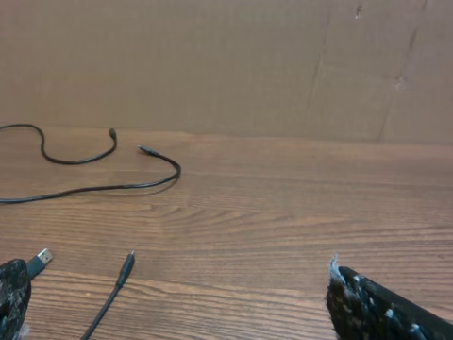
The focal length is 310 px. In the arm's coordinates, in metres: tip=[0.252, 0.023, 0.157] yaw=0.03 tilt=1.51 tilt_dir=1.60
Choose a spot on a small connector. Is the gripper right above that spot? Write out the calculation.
Small connector: pixel (39, 261)
Where the gripper would land: below the image
Offset right in the image ~ -0.143 m
Offset up in the image ~ 0.158 m
Image right, in the arm's axes = (cos(yaw), sin(yaw)) = (cos(0.03), sin(0.03)) = (1.000, 0.030)
Image up, in the arm's axes = (-sin(yaw), cos(yaw)) = (-0.030, 1.000)
Move = offset right * image right + offset up * image up = -0.143 * (1.000, 0.030) + 0.158 * (-0.030, 1.000) = (-0.148, 0.154) m
New position = tip + move = (0.252, 0.023) + (-0.148, 0.154) = (0.104, 0.177) m
Distance to move = sqrt((-0.148)**2 + 0.154**2) = 0.214 m
Lined up (within 0.02 m)? 0.214 >= 0.02, so no
